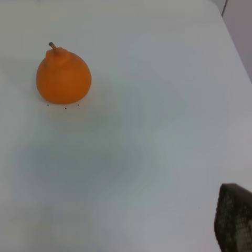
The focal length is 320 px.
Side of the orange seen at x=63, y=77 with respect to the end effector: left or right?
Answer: left
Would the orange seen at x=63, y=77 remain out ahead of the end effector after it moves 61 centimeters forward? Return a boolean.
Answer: false
